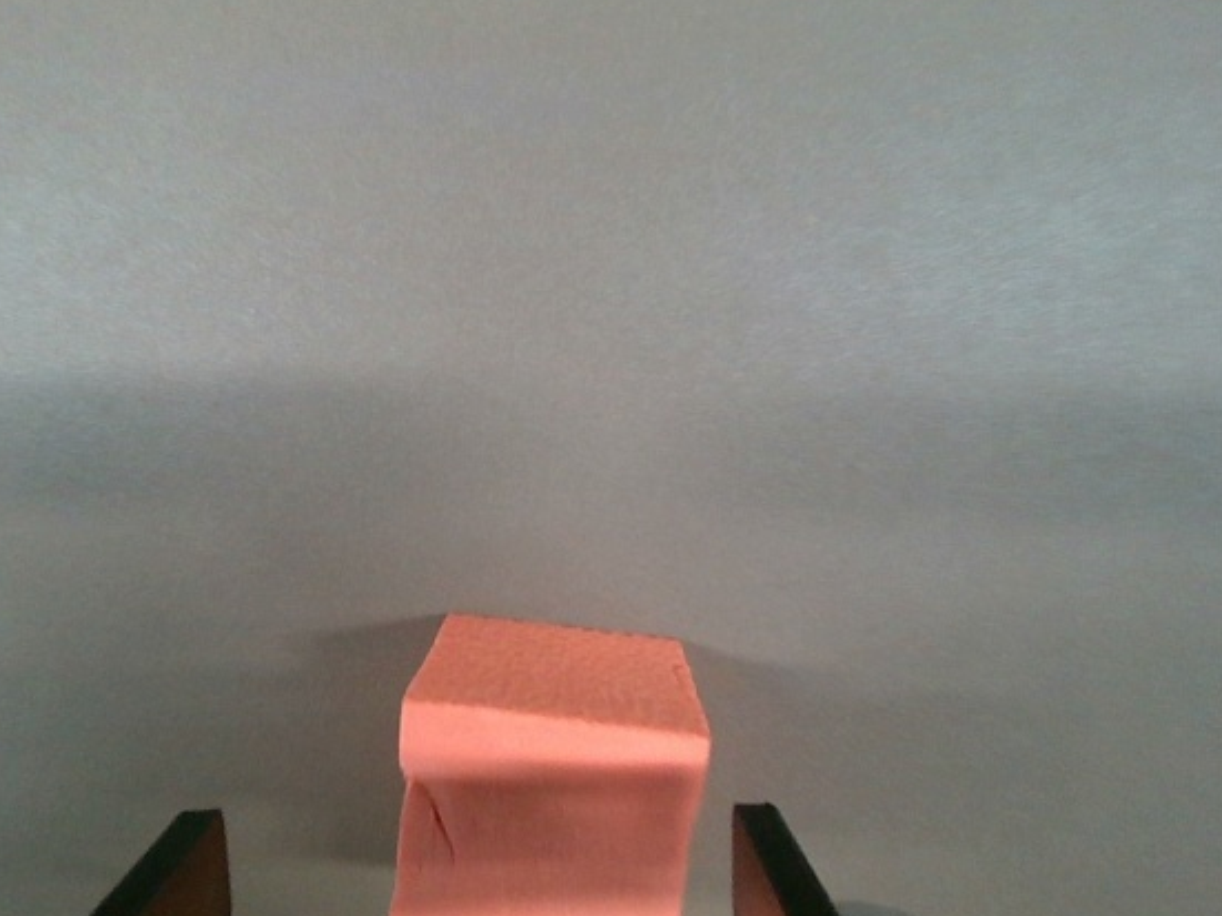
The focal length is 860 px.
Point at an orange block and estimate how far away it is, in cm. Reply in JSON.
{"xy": [555, 741], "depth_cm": 15.1}
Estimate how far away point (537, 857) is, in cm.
15.4
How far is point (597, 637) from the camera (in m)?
0.204
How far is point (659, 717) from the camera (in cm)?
15.7
